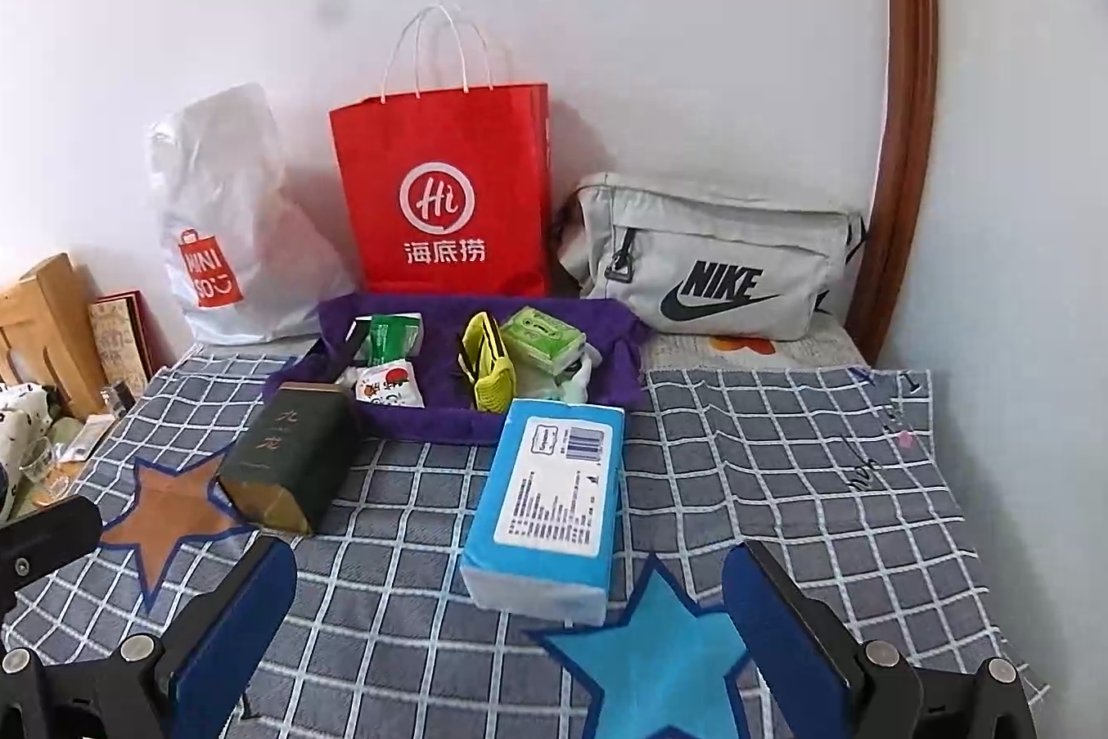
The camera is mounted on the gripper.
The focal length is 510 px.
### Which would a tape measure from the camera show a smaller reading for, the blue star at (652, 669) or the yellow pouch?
The blue star

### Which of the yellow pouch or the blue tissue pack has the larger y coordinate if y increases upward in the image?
The yellow pouch

